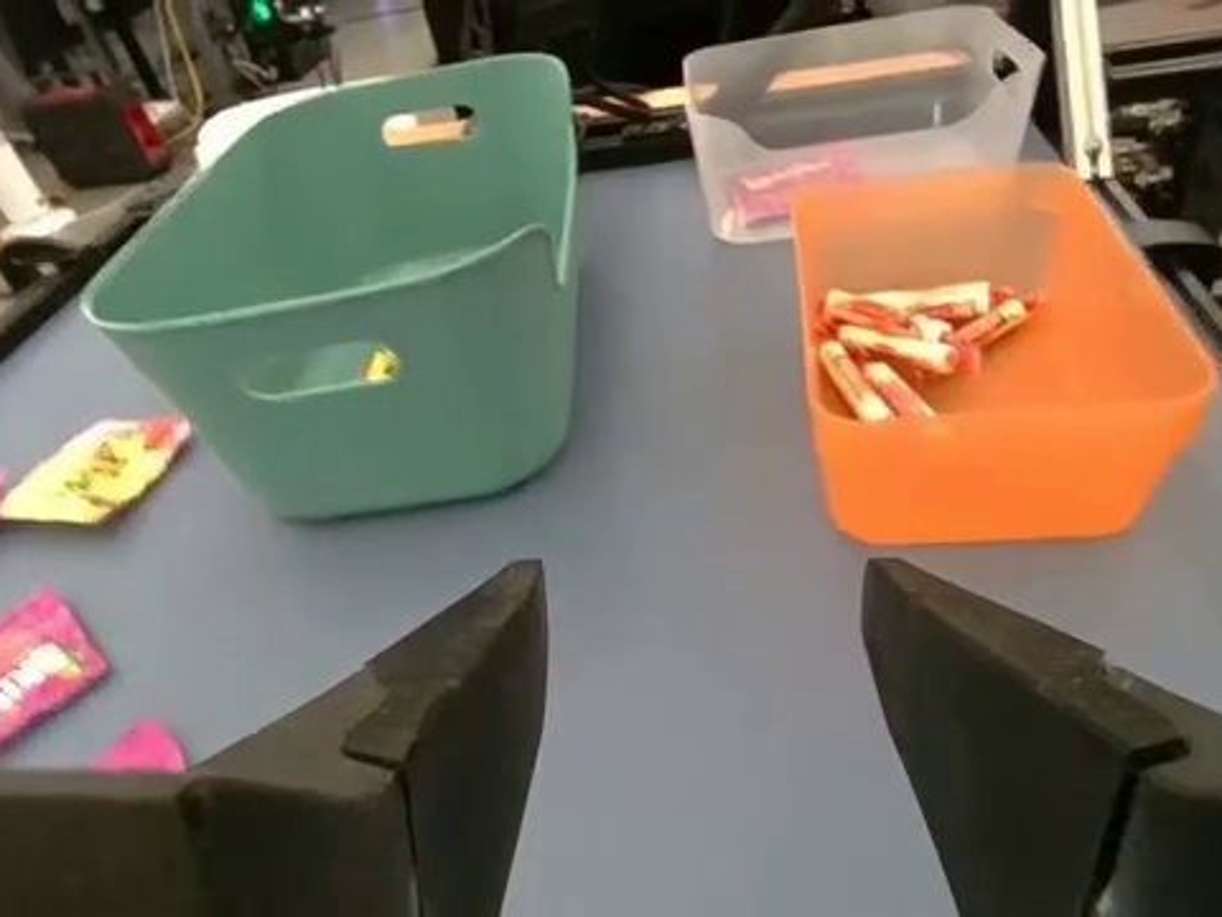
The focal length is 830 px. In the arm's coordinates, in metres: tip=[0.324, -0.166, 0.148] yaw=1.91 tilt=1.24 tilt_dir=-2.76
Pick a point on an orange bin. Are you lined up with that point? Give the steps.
Orange bin: pixel (1006, 434)
Where the gripper would land, going straight down: below the image
Gap right in the image: about 0.099 m
Gap up in the image: about 0.137 m
Image right, in the arm's axes = (cos(yaw), sin(yaw)) = (cos(1.91), sin(1.91)) = (-0.333, 0.943)
Image up, in the arm's axes = (-sin(yaw), cos(yaw)) = (-0.943, -0.333)
Move = gap right * image right + gap up * image up = 0.099 * (-0.333, 0.943) + 0.137 * (-0.943, -0.333) = (-0.162, 0.048) m
Goal = tip + move = (0.324, -0.166) + (-0.162, 0.048) = (0.162, -0.118) m
Distance to move = sqrt((-0.162)^2 + 0.048^2) = 0.169 m
Lined up (within 0.02 m)? 0.169 >= 0.02, so no
